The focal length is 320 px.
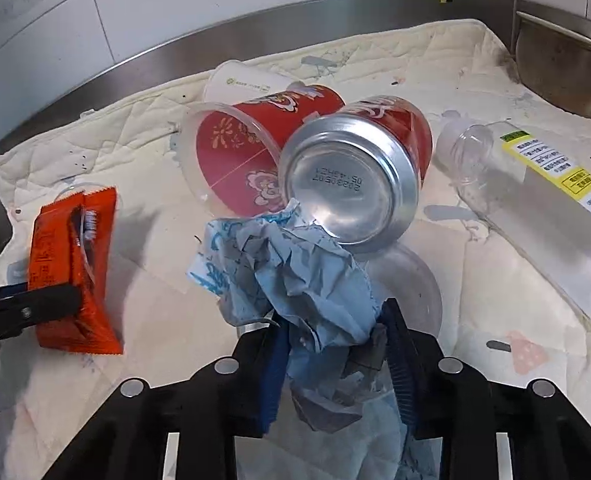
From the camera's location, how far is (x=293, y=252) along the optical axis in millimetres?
96

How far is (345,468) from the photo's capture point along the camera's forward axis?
4.26 inches

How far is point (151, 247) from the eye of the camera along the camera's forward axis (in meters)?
0.225

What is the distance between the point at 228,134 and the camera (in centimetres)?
21.3

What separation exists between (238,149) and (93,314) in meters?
0.152

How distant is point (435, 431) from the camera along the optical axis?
60 millimetres

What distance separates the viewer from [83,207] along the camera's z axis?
16.8 cm

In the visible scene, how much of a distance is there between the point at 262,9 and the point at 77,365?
392 millimetres

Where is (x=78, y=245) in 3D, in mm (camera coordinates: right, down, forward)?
(-132, 5, 161)

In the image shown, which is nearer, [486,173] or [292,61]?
[486,173]

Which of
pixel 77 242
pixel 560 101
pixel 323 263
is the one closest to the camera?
pixel 323 263

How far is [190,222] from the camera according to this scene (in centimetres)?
23.5

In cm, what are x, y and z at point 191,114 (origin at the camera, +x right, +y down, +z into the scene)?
(-6.4, -7.5, 17.6)

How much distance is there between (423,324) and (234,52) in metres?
0.329

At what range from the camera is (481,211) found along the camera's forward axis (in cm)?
18.3

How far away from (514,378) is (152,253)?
0.782 ft

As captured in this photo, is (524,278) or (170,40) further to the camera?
(170,40)

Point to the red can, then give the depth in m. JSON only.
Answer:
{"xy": [362, 180], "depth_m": 0.123}
